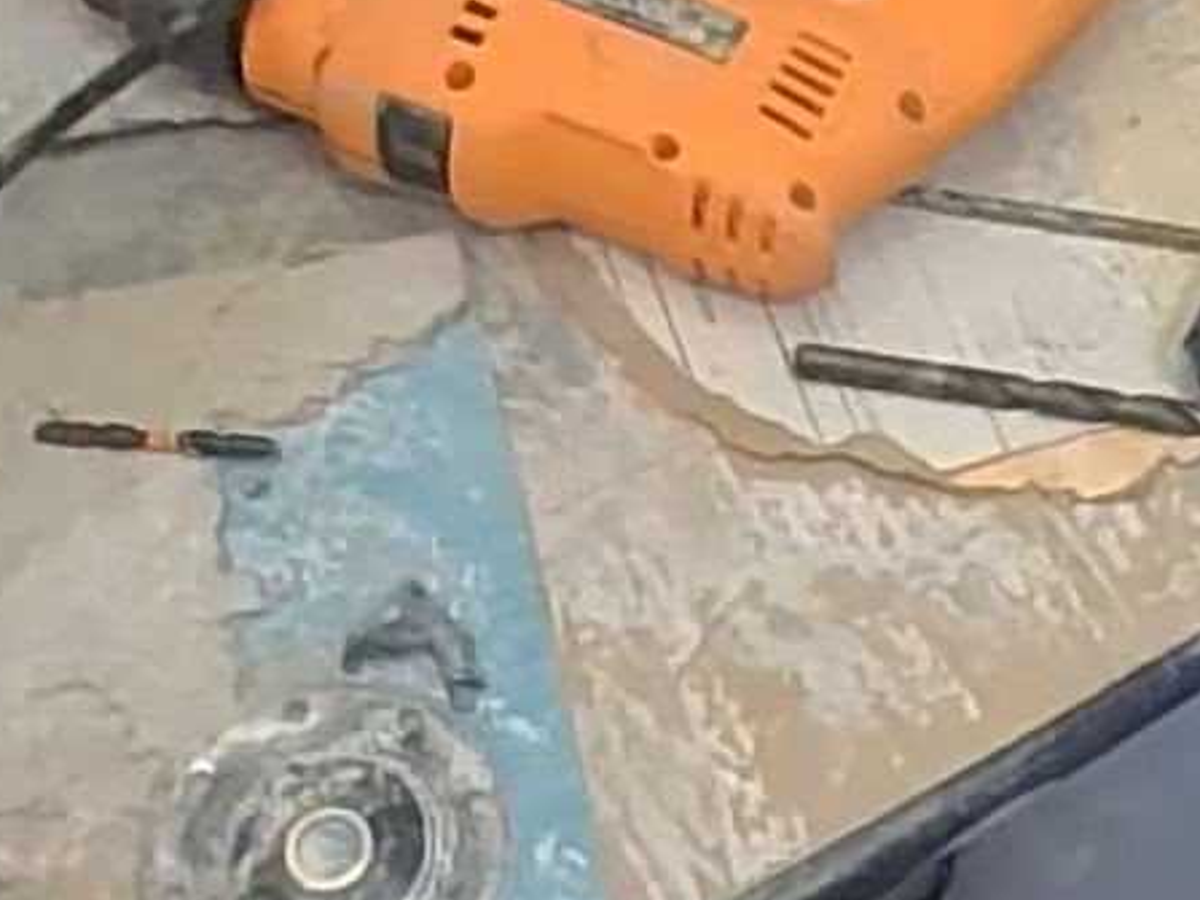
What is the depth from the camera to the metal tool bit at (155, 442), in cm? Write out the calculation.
Opposite edges: (33, 430), (280, 449)
Actual size parallel to the image plane ~ 6.4 cm
Apparent size = sqrt((280 - 33)**2 + (449 - 430)**2) = 248 px
Focal length ~ 1970 px
Depth = focal length * actual size / apparent size = 1970 * 6.4 / 248 = 50.8 cm
